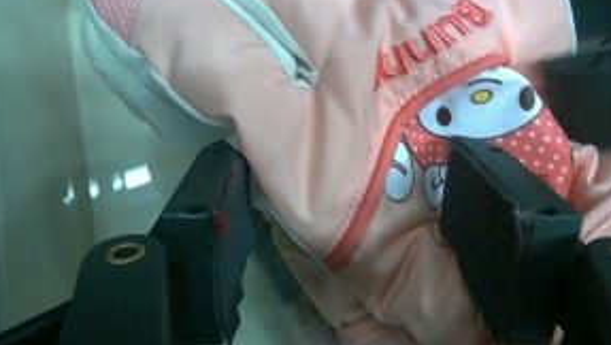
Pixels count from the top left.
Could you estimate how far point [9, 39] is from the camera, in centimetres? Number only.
12.9

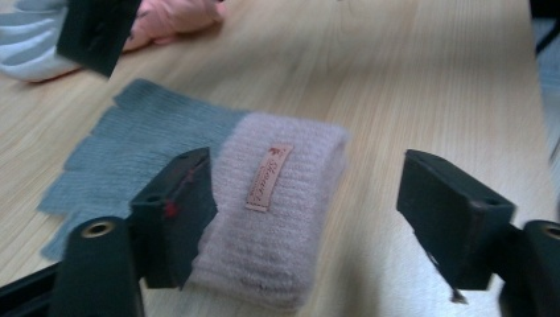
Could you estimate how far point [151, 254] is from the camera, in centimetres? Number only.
7.1

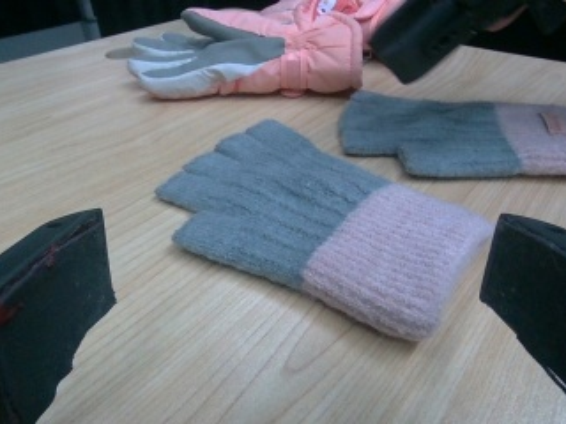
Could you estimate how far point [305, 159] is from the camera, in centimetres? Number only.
23.1

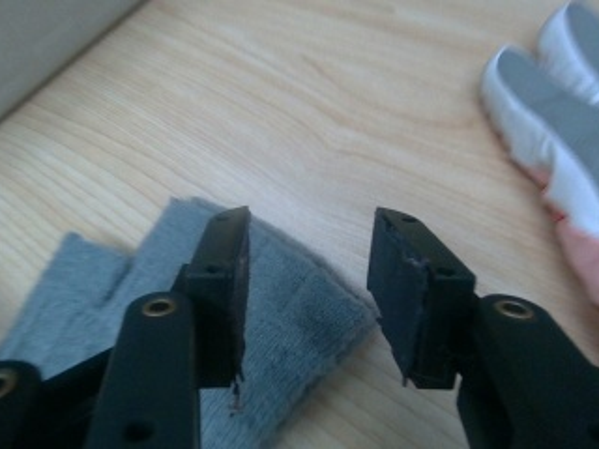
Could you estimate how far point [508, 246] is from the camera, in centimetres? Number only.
16.4

